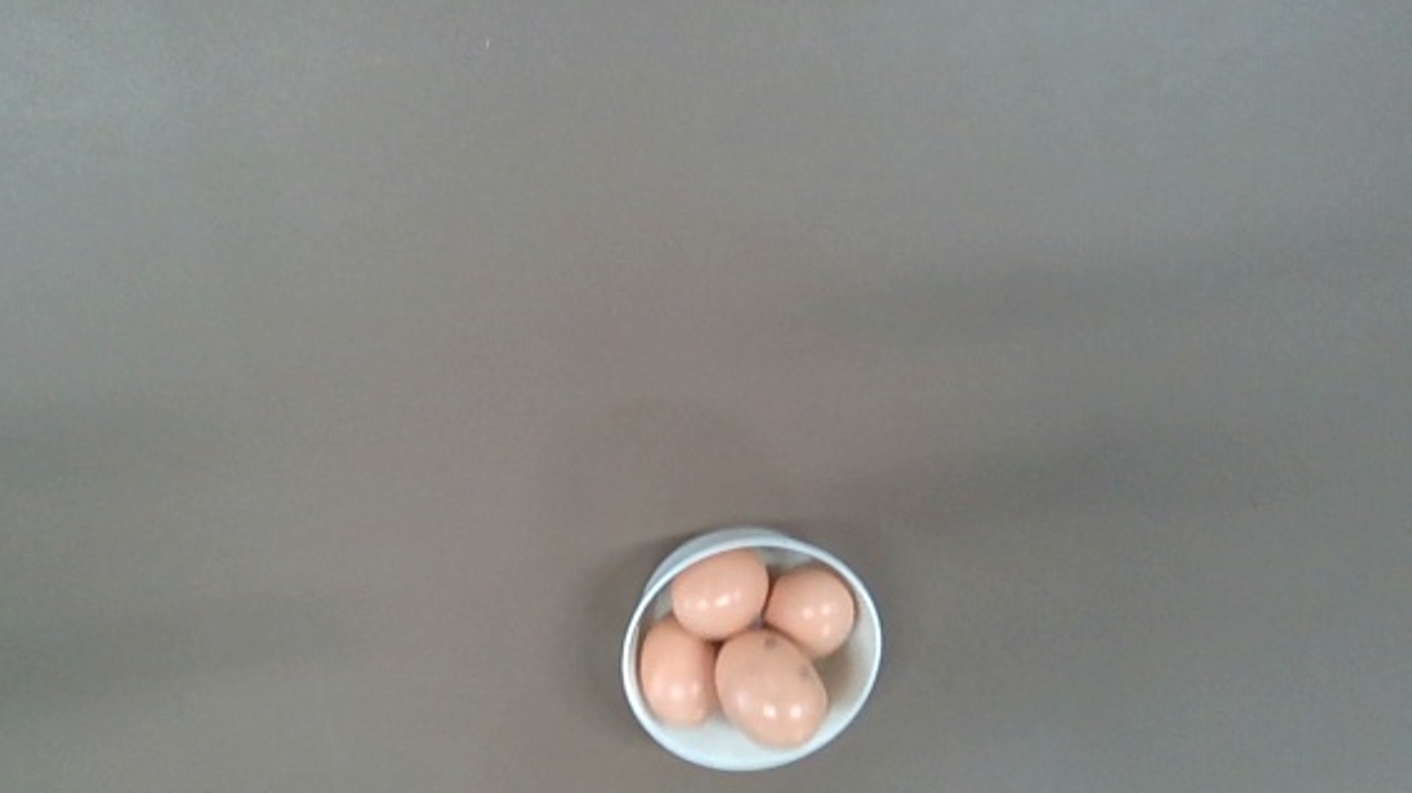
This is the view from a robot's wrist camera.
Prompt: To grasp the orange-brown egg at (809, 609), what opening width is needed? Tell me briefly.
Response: Around 0.040 meters, I'd say.

